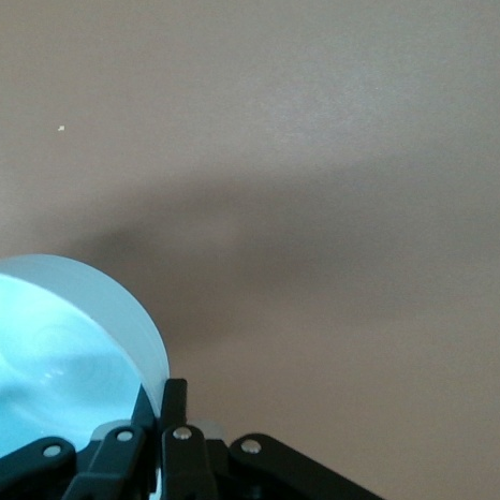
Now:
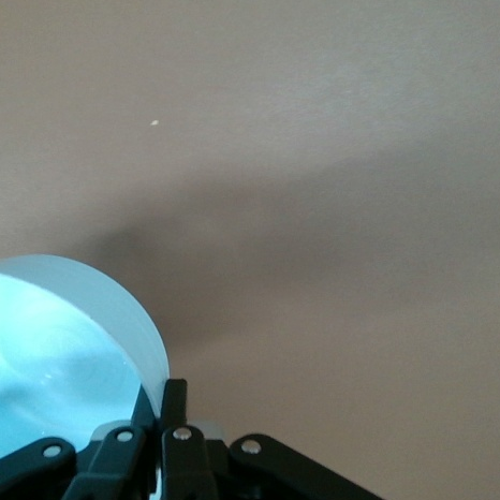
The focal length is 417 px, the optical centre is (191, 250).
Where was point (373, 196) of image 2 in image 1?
[277, 206]
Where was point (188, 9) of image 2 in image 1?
[93, 14]
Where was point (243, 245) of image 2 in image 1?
[152, 252]
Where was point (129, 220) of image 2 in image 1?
[40, 225]
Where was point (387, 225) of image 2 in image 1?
[291, 235]
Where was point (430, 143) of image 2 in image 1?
[330, 154]
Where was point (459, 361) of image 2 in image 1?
[363, 370]
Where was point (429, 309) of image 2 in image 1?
[334, 319]
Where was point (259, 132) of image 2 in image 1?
[164, 139]
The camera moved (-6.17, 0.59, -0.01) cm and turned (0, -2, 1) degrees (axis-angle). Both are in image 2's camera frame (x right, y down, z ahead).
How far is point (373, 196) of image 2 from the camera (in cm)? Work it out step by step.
Same point in image 1: (277, 206)
Lens distortion: small
With the camera's turn undone = (277, 206) rotated by (0, 2, -1) degrees = (292, 204)
Disparity in x = 292 - 373 = -81 px
Pixels from centre = 292 - 191 = 101 px
Depth = (focal length * move right - pixels from centre * move ahead) / disparity = (417 * (-6.17) - 101 * (-0.01)) / (-81) = (-2572.89 - (-1.01)) / (-81) = -2571.88 / (-81) = 31.8 cm
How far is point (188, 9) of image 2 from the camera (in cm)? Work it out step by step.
Same point in image 1: (93, 14)
Lens distortion: small
With the camera's turn undone = (93, 14) rotated by (0, 2, -1) degrees = (104, 17)
Disparity in x = 104 - 188 = -84 px
Pixels from centre = 104 - 191 = -87 px
Depth = (focal length * move right - pixels from centre * move ahead) / disparity = (417 * (-6.17) - (-87) * (-0.01)) / (-84) = (-2572.89 - 0.87) / (-84) = -2573.76 / (-84) = 30.6 cm
